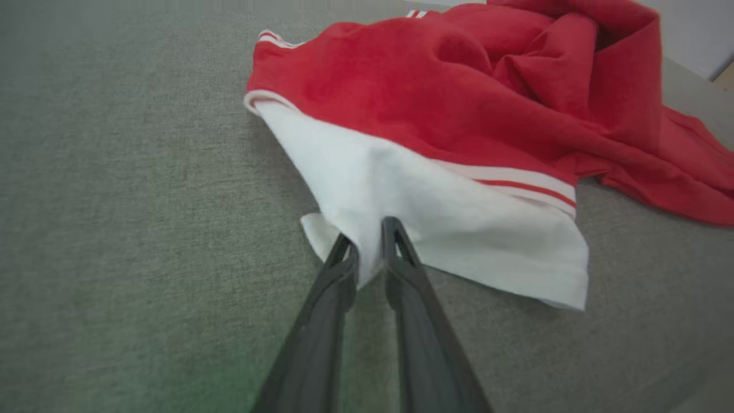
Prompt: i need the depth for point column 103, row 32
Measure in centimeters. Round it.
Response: 17 centimeters

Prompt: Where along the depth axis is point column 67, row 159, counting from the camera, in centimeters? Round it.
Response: 11 centimeters

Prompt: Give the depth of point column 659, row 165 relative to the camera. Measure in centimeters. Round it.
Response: 15 centimeters

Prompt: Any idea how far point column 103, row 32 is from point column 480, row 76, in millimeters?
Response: 231 millimeters

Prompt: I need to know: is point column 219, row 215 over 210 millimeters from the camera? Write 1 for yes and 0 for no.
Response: 0

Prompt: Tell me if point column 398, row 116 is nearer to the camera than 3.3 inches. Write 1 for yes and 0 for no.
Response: 0

